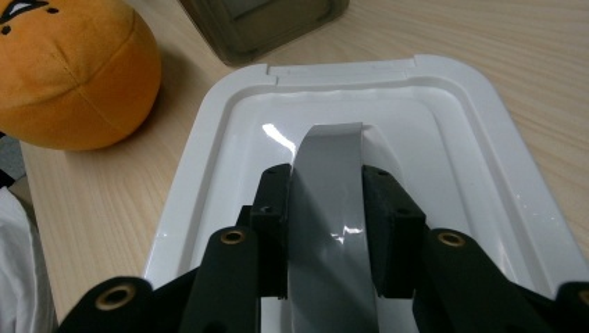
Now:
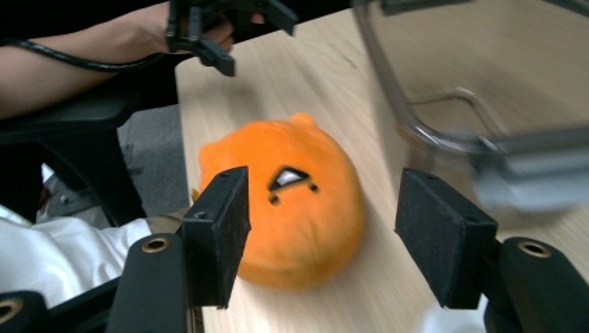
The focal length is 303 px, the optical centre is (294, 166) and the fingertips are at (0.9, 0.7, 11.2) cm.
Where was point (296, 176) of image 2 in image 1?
[28, 5]
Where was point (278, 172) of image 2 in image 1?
[9, 6]
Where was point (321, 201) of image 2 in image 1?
[62, 19]
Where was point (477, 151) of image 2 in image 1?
out of view
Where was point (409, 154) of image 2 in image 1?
out of view
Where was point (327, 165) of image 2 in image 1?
out of view
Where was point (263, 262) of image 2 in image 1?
[20, 99]
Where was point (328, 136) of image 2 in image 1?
out of view
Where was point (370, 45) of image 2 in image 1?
out of view
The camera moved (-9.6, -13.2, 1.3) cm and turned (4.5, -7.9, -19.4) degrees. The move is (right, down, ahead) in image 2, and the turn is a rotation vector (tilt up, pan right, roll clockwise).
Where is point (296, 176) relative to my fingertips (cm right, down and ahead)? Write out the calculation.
Match in image 1: (28, 5)
Lens distortion: small
Without the rotation = (28, 5) rotated by (-4.5, 7.9, 19.4) degrees = (157, -15)
Shift in y = -15 − 176 = -191 px
Pixels from centre = -15 − 166 = -181 px
Depth = (focal length × move down − pixels from centre × move ahead) ÷ shift = (303 × (-13.2) − (-181) × 1.3) ÷ (-191) = (-3999.6 − (-235.3)) ÷ (-191) = -3764.3 ÷ (-191) = 19.7 cm
Right of the camera = (x − centre x) × depth ÷ focal length = (296 − 294) × 19.7 ÷ 303 = 0.1 cm
Down from the camera = (y − centre y) × depth ÷ focal length = (176 − 166) × 19.7 ÷ 303 = 0.7 cm
From the fingertips = (right, down, depth) − fingertips = (0.1, 0.7, 19.7) − (0.9, 0.7, 11.2) = (-0.8, 0.0, 8.5) cm
Between the fingers? no
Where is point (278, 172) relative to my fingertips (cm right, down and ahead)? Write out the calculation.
Match in image 1: (9, 6)
Lens distortion: small
Without the rotation = (9, 6) rotated by (-4.5, 7.9, 19.4) degrees = (142, -18)
Shift in y = -18 − 172 = -190 px
Pixels from centre = -18 − 166 = -184 px
Depth = (focal length × move down − pixels from centre × move ahead) ÷ shift = (303 × (-13.2) − (-184) × 1.3) ÷ (-190) = (-3999.6 − (-239.2)) ÷ (-190) = -3760.4 ÷ (-190) = 19.8 cm
Right of the camera = (x − centre x) × depth ÷ focal length = (278 − 294) × 19.8 ÷ 303 = -1.0 cm
Down from the camera = (y − centre y) × depth ÷ focal length = (172 − 166) × 19.8 ÷ 303 = 0.4 cm
From the fingertips = (right, down, depth) − fingertips = (-1.0, 0.4, 19.8) − (0.9, 0.7, 11.2) = (-1.9, -0.3, 8.6) cm
Between the fingers? no
